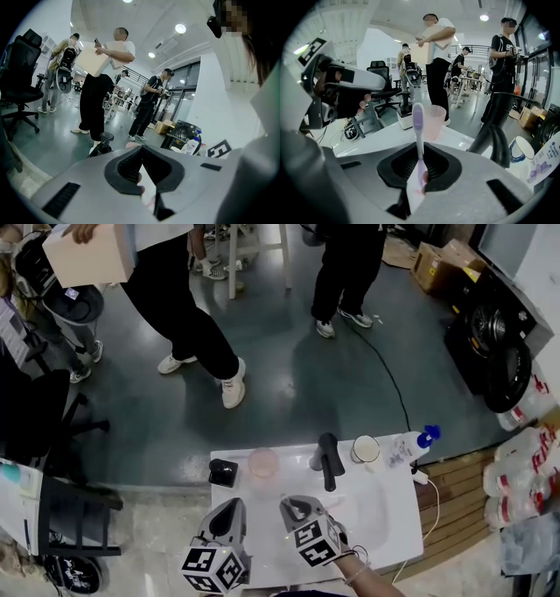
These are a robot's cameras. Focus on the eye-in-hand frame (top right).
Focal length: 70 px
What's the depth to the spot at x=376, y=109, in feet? around 4.3 feet
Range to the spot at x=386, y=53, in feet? around 8.4 feet
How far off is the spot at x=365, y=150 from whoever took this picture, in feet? around 0.5 feet
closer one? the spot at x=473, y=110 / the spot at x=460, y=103 the spot at x=473, y=110
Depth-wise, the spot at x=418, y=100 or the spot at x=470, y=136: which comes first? the spot at x=470, y=136
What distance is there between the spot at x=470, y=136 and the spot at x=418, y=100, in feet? around 5.6 feet
